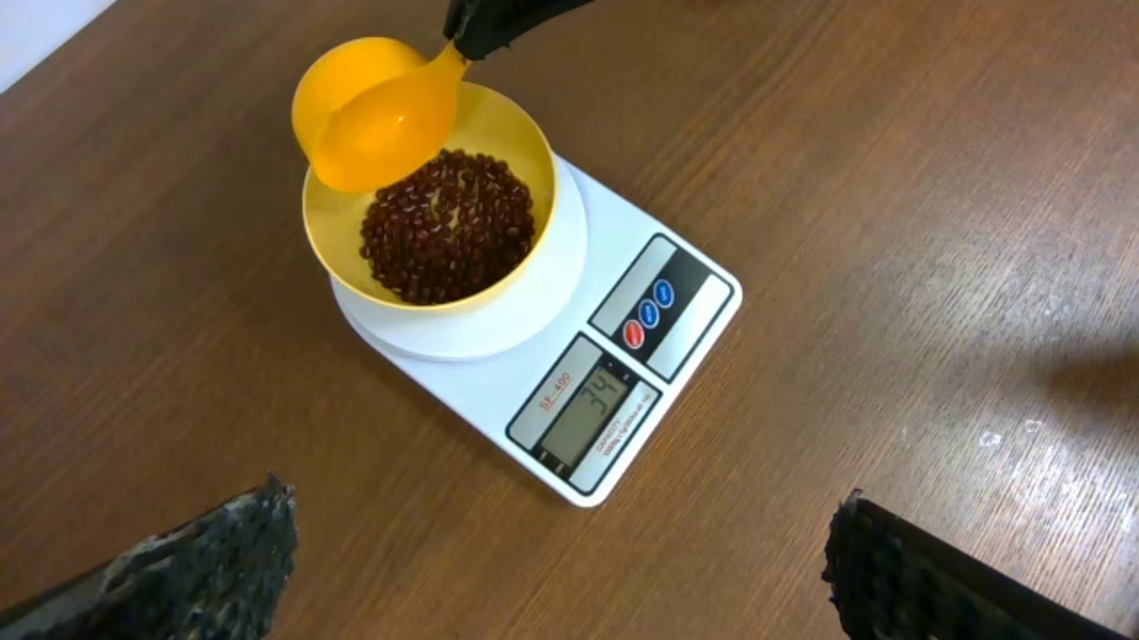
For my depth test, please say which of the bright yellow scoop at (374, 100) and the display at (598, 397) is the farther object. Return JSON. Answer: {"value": "display"}
